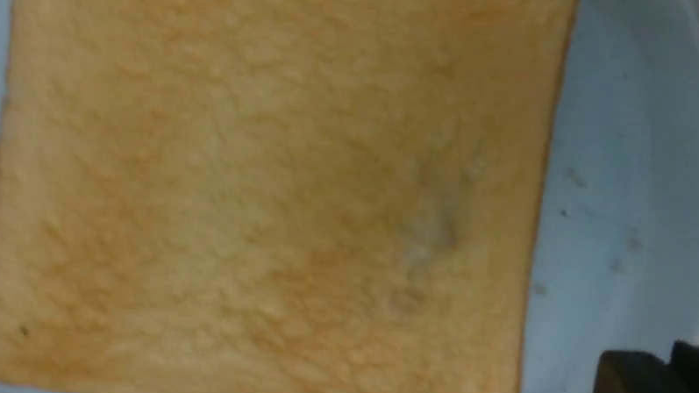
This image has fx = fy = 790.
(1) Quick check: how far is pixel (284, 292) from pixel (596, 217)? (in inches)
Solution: 2.9 inches
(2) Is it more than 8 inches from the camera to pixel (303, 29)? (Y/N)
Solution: N
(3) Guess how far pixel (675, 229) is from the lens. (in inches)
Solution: 6.8 inches
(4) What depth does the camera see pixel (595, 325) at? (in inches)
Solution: 7.0 inches
